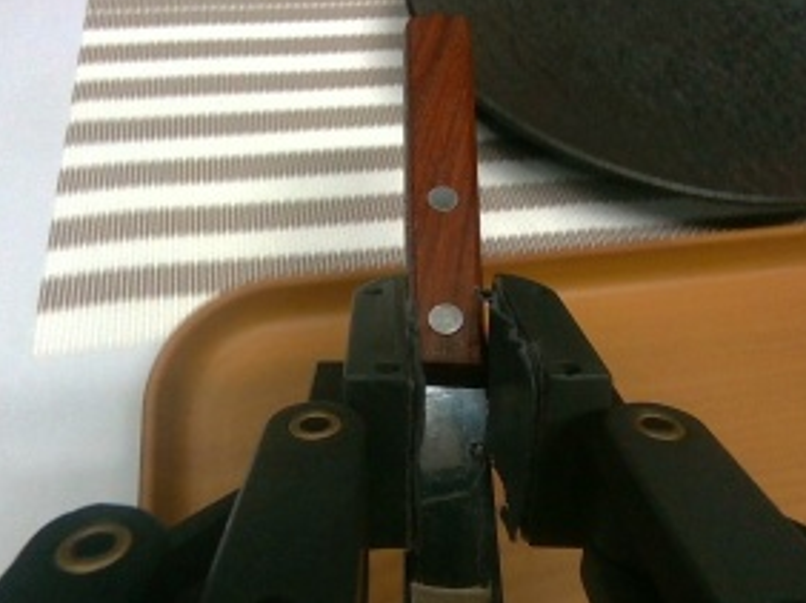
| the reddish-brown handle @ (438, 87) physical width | 12 millimeters |
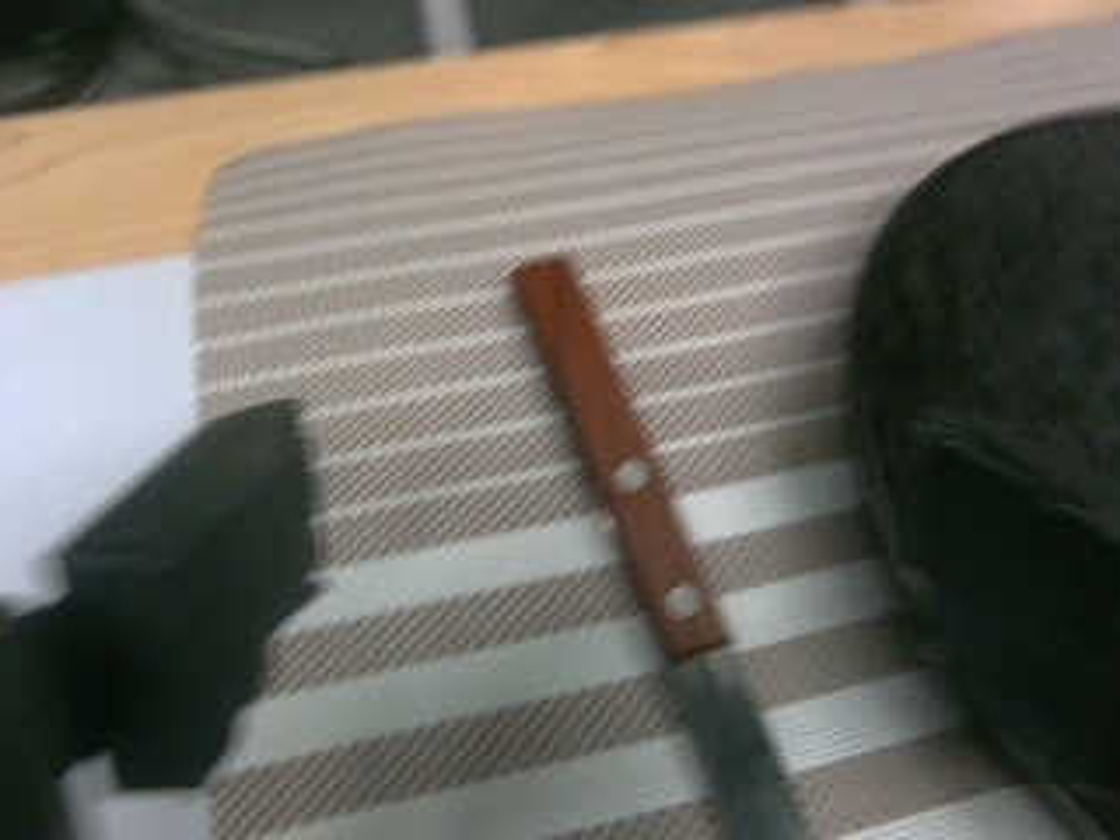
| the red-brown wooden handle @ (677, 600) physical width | 14 millimeters |
